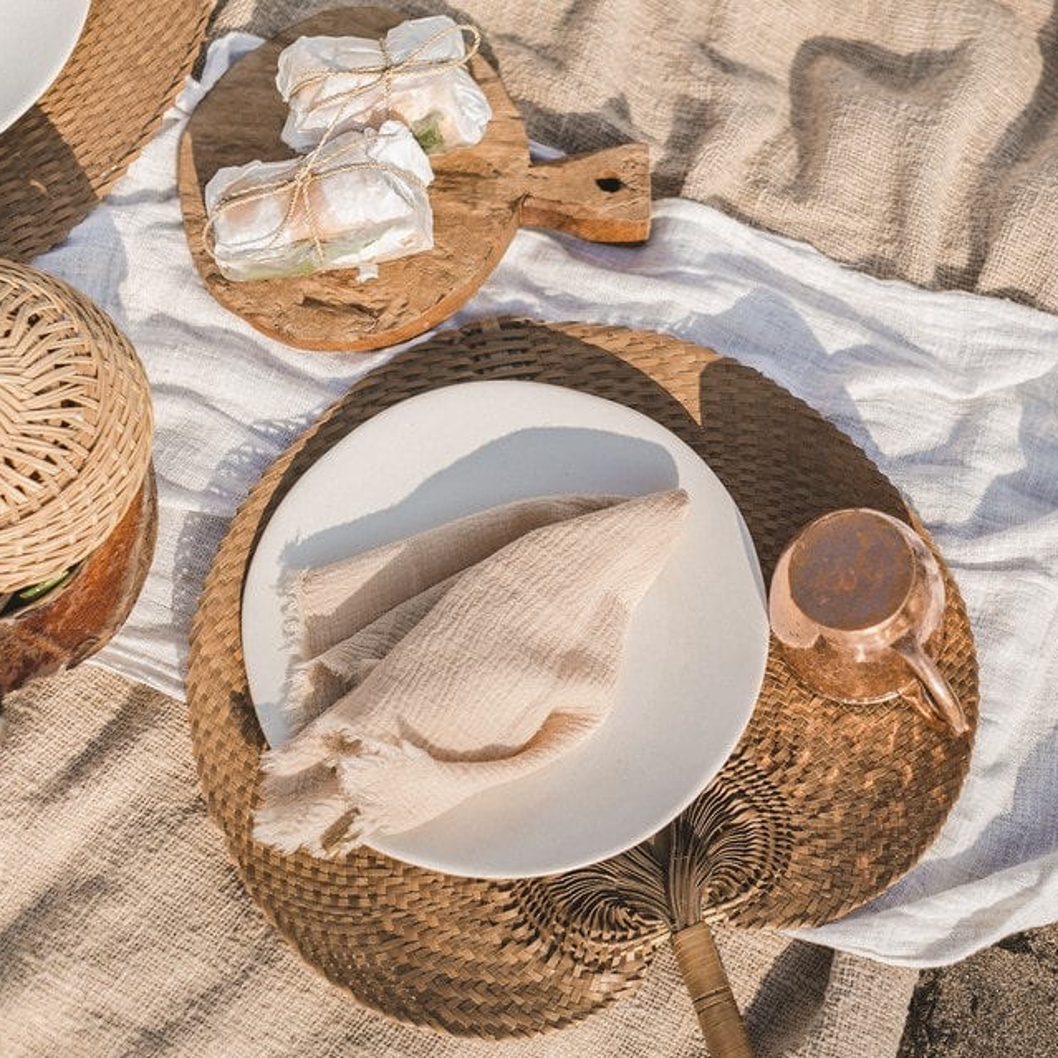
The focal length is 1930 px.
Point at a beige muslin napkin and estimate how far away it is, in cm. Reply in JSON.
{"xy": [456, 661], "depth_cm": 94.1}
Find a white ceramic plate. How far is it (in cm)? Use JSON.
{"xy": [663, 634], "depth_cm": 100.0}
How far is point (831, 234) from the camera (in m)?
1.235
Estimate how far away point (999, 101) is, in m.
1.278
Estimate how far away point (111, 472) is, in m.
0.948
